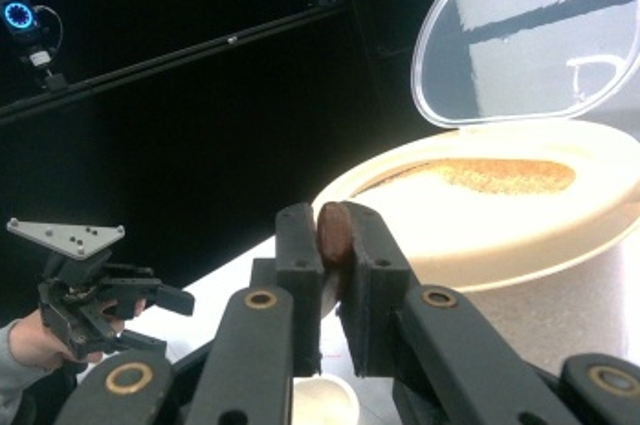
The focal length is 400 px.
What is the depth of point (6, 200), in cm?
99.2
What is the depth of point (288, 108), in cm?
137.8
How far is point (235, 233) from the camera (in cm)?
134.9
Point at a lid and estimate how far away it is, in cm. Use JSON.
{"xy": [523, 55], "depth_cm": 27.2}
